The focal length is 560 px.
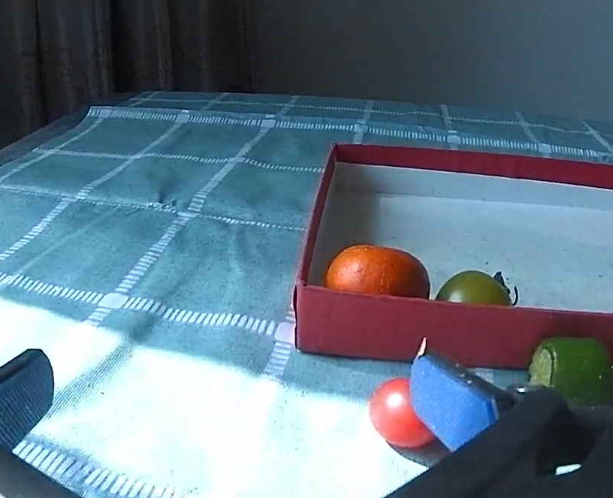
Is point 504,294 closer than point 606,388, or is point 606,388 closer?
point 606,388

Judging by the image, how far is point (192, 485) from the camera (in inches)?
6.91

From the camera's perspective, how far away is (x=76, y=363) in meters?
0.23

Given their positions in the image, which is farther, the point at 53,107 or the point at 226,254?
the point at 53,107

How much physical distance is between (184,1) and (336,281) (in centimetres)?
108.8

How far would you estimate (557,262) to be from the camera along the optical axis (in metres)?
0.32

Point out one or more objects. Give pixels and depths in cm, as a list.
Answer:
- red-rimmed white tray (498,335): 22.3 cm
- green tomato (475,288): 23.5 cm
- checked teal tablecloth (128,223): 34.8 cm

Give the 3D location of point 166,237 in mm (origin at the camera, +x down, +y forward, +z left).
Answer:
(-7, 335, 85)

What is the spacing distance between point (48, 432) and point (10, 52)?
2.567 feet

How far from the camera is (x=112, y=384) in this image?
0.714 feet

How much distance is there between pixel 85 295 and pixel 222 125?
0.31 meters

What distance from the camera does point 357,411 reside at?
0.21m

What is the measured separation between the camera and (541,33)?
1.08 m

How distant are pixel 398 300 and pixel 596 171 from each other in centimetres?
25.2

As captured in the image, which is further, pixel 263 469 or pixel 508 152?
pixel 508 152

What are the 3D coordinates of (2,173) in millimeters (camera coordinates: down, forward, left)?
(-64, 426, 258)

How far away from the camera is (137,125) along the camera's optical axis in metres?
0.56

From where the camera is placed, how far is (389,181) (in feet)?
1.29
